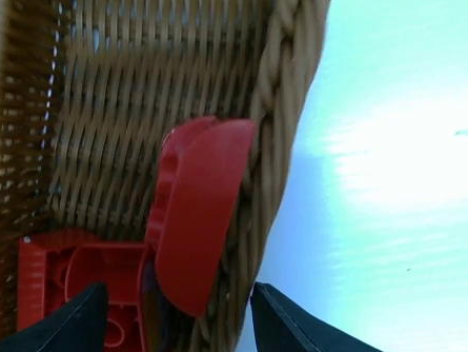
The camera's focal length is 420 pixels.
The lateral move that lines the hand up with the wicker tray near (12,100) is 0.062 meters to the left.
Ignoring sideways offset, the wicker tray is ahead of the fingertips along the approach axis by 0.056 meters.
